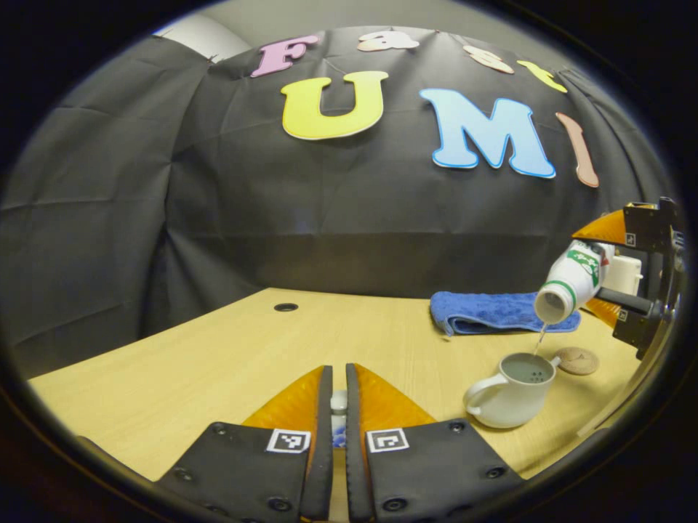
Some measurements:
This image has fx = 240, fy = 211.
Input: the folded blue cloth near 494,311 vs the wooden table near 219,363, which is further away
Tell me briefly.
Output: The farther one is the folded blue cloth.
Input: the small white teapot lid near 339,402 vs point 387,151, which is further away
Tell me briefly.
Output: The farther one is point 387,151.
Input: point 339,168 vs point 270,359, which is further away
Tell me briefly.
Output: The farther one is point 339,168.
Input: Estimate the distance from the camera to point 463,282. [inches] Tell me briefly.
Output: The depth is 23.2 inches.
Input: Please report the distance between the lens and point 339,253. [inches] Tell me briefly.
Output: Close to 25.8 inches.
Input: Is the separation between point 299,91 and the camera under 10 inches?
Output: no
